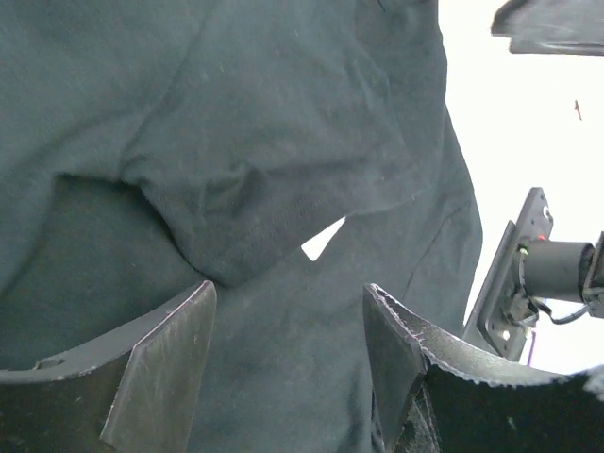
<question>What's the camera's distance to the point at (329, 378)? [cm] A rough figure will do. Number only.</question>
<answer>24</answer>
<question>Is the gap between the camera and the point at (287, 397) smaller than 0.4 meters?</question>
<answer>Yes.</answer>
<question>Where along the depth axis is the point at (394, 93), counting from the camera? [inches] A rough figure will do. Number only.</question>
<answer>11</answer>
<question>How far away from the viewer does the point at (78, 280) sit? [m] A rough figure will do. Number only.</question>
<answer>0.15</answer>
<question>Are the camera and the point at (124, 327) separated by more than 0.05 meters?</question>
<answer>Yes.</answer>
